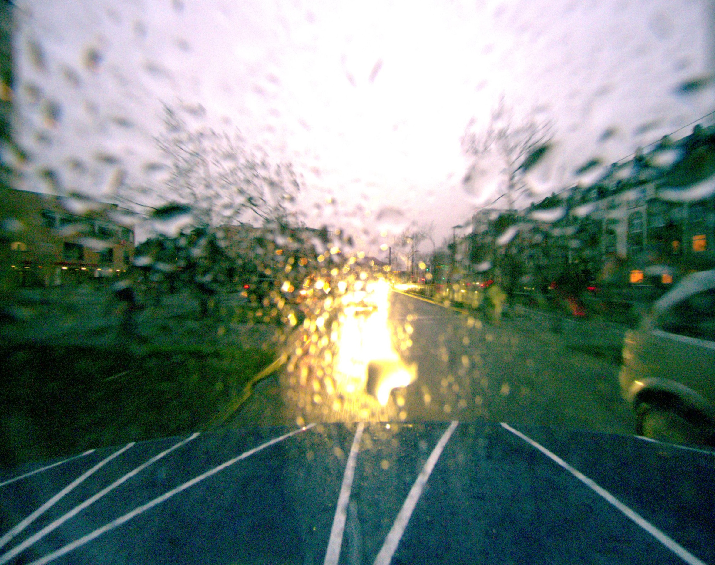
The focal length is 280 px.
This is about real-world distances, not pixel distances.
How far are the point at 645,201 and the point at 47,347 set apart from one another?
5621cm

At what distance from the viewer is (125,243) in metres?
51.3

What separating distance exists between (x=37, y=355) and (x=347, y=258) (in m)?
41.9

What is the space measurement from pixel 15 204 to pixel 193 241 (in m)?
18.2

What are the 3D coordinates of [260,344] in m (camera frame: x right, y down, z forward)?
(-2.58, 1.64, 7.37)

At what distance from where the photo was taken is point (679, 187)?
106 ft

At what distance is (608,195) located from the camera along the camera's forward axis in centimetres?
4176

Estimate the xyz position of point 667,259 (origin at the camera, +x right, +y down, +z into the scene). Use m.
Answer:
(37.39, -2.82, 32.59)

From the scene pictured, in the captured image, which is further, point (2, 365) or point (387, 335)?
point (387, 335)

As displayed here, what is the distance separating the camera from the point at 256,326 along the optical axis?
9.91 meters

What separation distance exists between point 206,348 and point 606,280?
181 ft

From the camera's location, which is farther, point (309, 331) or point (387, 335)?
point (309, 331)

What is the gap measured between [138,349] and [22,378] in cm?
205

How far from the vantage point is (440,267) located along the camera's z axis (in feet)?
201

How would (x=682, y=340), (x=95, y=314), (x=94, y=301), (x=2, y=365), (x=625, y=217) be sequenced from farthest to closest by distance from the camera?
(x=625, y=217) → (x=94, y=301) → (x=95, y=314) → (x=2, y=365) → (x=682, y=340)

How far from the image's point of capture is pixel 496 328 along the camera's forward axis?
347 inches

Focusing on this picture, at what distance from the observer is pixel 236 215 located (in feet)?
34.6

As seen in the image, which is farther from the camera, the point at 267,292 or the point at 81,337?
the point at 267,292

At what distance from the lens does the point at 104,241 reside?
4618cm

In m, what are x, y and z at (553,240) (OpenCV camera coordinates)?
(5.40, -1.14, 7.49)

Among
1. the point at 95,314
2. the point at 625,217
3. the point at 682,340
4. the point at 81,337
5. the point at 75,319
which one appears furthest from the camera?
the point at 625,217

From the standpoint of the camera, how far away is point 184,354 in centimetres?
576

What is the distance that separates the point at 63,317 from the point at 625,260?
5753 centimetres
